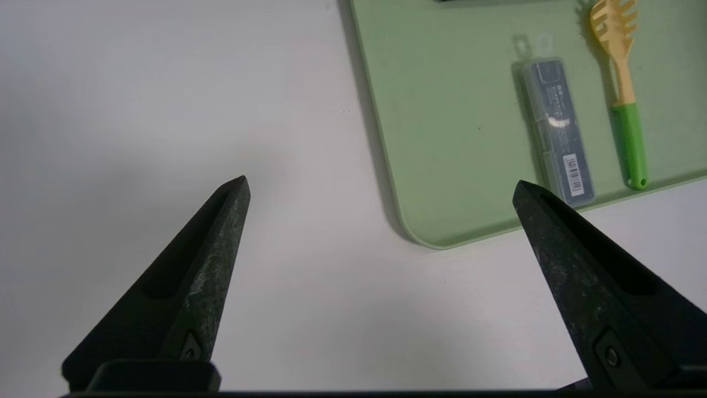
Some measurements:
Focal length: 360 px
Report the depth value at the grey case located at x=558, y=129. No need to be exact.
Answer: It's roughly 29 centimetres from the lens.
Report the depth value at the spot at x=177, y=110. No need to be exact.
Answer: It's roughly 24 centimetres from the lens.
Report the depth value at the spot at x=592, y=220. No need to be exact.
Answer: It's roughly 31 centimetres from the lens.
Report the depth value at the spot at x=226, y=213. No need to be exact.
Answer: It's roughly 10 centimetres from the lens.
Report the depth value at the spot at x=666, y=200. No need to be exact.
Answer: It's roughly 33 centimetres from the lens.
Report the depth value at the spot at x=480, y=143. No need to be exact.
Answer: It's roughly 29 centimetres from the lens.
